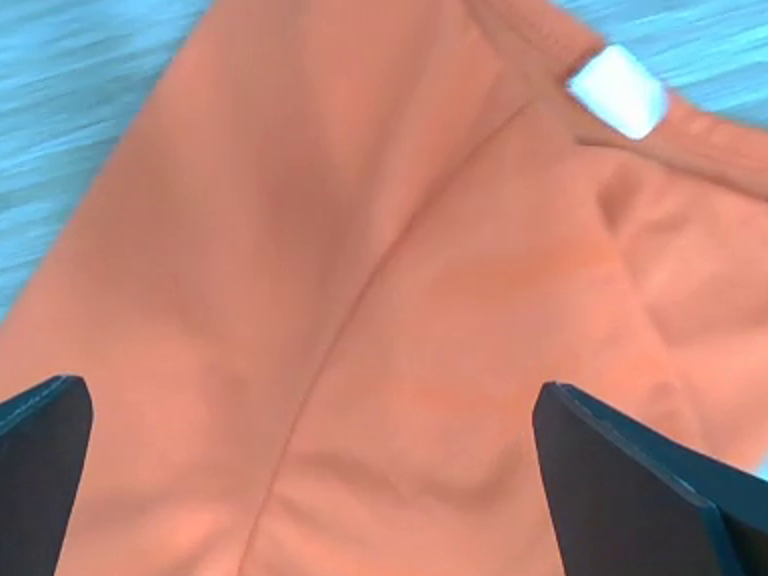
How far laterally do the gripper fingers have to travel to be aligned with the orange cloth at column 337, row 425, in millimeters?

right by 8 millimeters

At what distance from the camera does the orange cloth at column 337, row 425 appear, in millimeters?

251 millimeters

